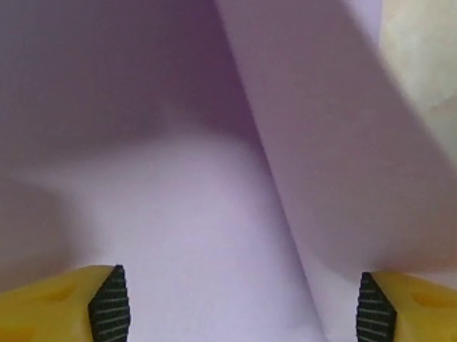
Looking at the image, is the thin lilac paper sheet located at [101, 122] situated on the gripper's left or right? Left.
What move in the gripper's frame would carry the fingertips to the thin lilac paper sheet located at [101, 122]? Left: 25 mm, up: 25 mm and forward: 15 mm.
